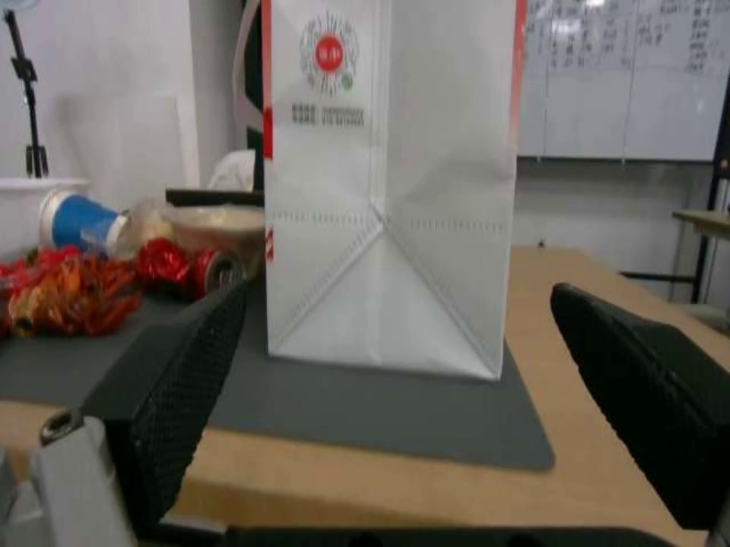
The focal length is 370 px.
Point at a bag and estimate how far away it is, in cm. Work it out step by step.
Location: (388, 189)
Endpoints: (265, 190), (514, 190)
Size in the image = 514 - 265 = 249 px
Physical size ~ 18.9 cm
Distance = focal length * physical size / size in the image = 370 * 18.9 / 249 = 28.1 cm
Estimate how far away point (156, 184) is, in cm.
87.1
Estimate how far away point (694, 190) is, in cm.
252.3
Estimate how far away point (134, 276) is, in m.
0.467
